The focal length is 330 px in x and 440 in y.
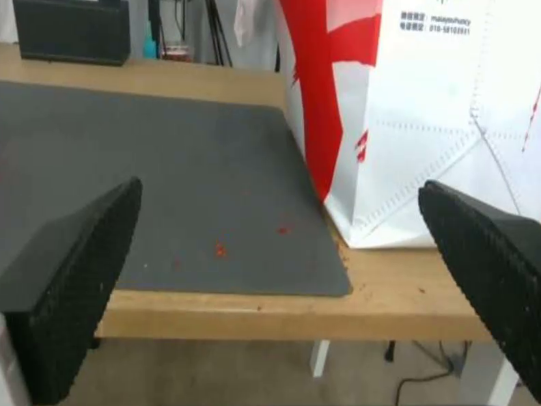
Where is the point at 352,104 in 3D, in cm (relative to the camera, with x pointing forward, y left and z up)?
(29.8, -7.2, 6.6)

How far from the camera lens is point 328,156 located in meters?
0.332

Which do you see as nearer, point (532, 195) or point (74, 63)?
point (532, 195)

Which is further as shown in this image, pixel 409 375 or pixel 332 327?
pixel 409 375

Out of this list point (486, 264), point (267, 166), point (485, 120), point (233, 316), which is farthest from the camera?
point (267, 166)

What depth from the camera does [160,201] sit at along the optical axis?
335 millimetres

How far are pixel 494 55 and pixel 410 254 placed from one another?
149mm

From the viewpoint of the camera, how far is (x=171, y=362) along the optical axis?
1163 mm

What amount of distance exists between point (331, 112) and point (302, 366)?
1.077 meters

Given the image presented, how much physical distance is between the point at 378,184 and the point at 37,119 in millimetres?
449

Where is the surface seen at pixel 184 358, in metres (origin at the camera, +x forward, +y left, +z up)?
(1.182, 0.309, -0.416)

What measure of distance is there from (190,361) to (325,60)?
1.074m

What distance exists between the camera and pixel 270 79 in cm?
79.4

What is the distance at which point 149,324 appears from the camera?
24.2 cm

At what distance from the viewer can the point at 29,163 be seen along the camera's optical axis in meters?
0.353

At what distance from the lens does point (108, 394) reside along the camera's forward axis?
104.2cm

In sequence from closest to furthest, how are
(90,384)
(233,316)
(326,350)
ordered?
1. (233,316)
2. (90,384)
3. (326,350)

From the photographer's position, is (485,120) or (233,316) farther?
(485,120)

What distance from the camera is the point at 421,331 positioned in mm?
281

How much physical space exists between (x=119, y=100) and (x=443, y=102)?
482mm

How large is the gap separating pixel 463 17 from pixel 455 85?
41 mm

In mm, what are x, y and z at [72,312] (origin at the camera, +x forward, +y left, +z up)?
(76, 47, -19)

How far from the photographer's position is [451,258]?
10.9cm
